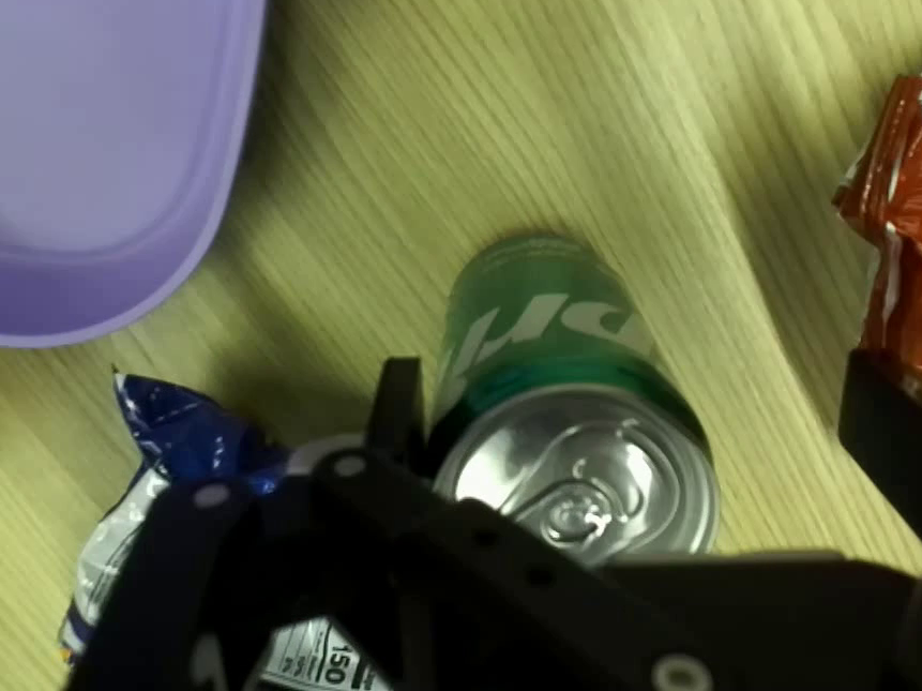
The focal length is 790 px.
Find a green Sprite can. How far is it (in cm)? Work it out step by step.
Pixel: (568, 440)
Endpoints: (434, 416), (673, 386)
Span in pixels = sqrt((673 - 434)**2 + (416 - 386)**2) = 241 px
Actual span ~ 4.5 cm
Distance from the camera = focal length * actual span / span in pixels = 790 * 4.5 / 241 = 14.8 cm
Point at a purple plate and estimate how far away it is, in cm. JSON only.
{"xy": [25, 51], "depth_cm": 21.6}
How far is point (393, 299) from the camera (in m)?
0.238
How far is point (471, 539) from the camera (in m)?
0.092
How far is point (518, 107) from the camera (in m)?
0.220
